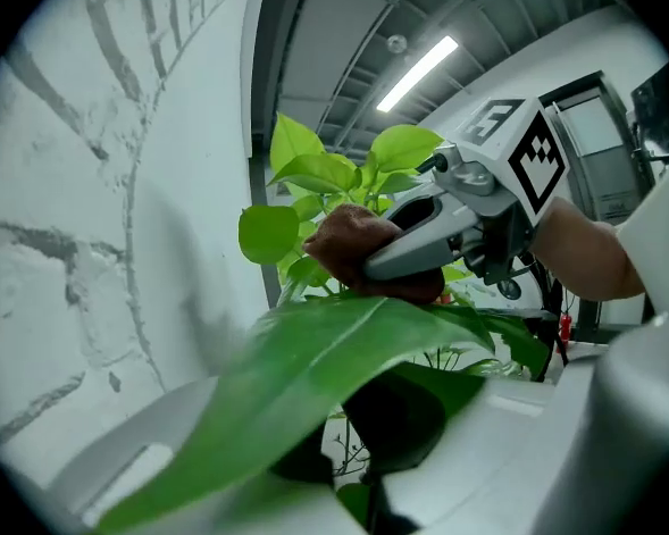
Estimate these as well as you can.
* **farther of the spot at (x=245, y=232) and the spot at (x=225, y=282):** the spot at (x=225, y=282)
* **farther of the spot at (x=235, y=297) and the spot at (x=339, y=258):** the spot at (x=235, y=297)
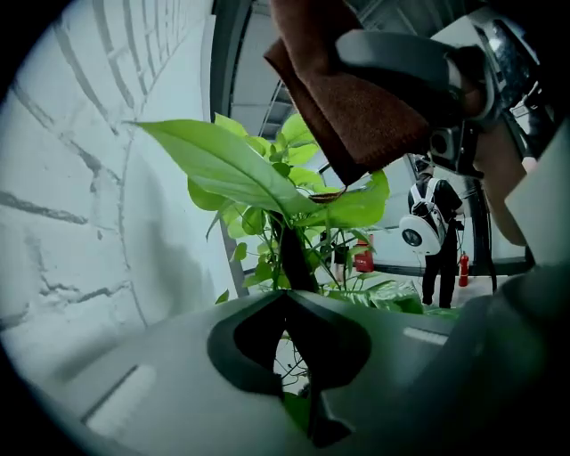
* **farther of the spot at (x=345, y=124) and the spot at (x=225, y=123):** the spot at (x=225, y=123)
* **farther of the spot at (x=205, y=252) and the spot at (x=391, y=223):** the spot at (x=391, y=223)
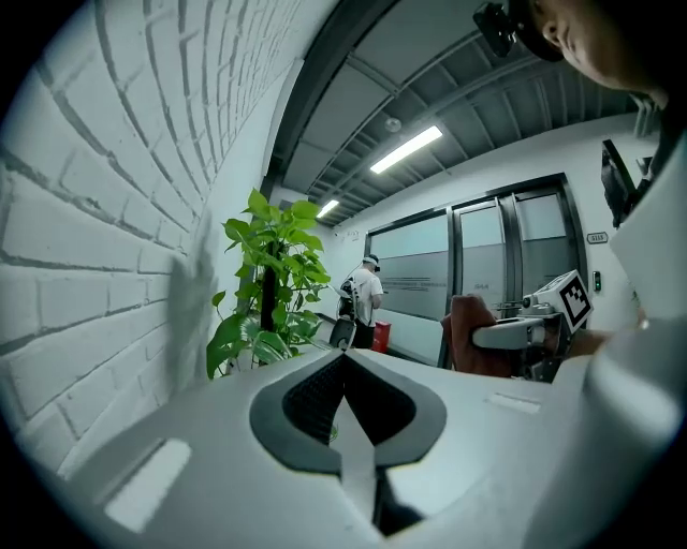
* **farther of the spot at (x=481, y=325) and the spot at (x=452, y=284):** the spot at (x=452, y=284)
